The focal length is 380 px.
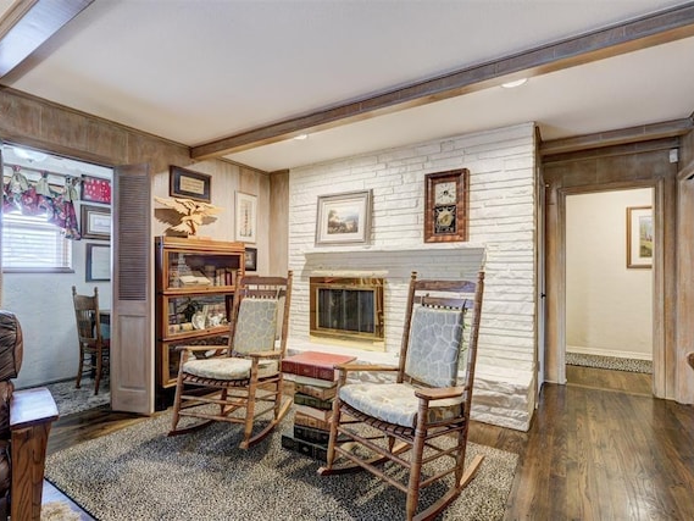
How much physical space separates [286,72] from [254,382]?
6.66 feet

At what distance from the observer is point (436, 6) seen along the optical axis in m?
1.76

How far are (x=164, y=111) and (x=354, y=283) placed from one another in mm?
2309

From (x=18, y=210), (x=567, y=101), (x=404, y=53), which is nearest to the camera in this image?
(x=404, y=53)

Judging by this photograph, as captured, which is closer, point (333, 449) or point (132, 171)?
point (333, 449)

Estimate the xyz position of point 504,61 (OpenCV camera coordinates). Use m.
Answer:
(0.90, -1.13, 2.17)

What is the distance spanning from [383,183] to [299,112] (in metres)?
1.26

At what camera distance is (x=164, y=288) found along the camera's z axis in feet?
11.0

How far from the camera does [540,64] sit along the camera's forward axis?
6.76ft

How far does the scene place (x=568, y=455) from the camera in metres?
2.47

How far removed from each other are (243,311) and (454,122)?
2.33 meters

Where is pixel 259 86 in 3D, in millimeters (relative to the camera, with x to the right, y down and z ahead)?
(-586, -1164, 2569)

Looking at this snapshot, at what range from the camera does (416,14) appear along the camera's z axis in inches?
71.6

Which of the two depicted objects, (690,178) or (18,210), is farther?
(18,210)

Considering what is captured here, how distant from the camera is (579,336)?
17.9 feet

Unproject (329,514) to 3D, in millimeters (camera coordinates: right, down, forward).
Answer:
(-82, 1223, 1852)

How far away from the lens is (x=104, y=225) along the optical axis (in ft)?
15.2

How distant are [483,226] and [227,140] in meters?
2.44

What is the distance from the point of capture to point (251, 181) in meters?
4.61

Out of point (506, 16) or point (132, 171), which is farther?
point (132, 171)

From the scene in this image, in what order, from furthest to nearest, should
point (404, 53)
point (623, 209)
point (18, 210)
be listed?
point (623, 209) → point (18, 210) → point (404, 53)

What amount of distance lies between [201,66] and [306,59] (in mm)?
647

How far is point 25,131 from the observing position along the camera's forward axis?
105 inches
